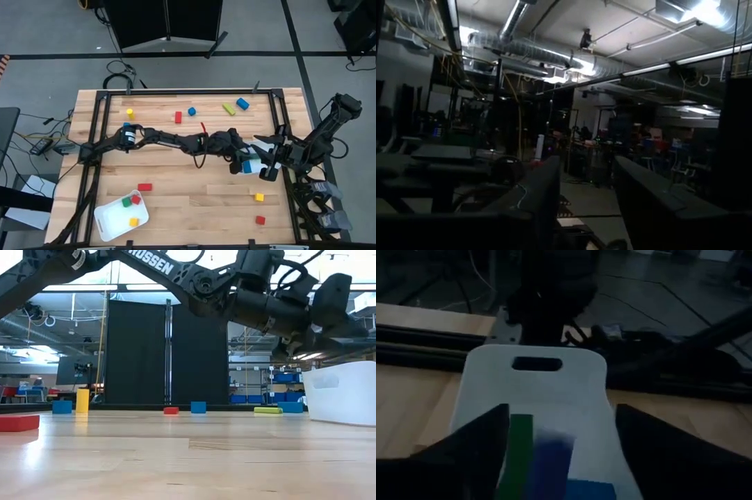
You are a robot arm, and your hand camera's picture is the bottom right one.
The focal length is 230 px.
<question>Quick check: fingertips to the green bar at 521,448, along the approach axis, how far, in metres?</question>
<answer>0.066</answer>
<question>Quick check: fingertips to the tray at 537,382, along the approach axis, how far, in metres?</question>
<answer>0.108</answer>
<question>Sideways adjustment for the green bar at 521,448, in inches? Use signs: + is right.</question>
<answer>-1.2</answer>
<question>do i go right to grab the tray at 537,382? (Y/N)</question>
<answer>N</answer>
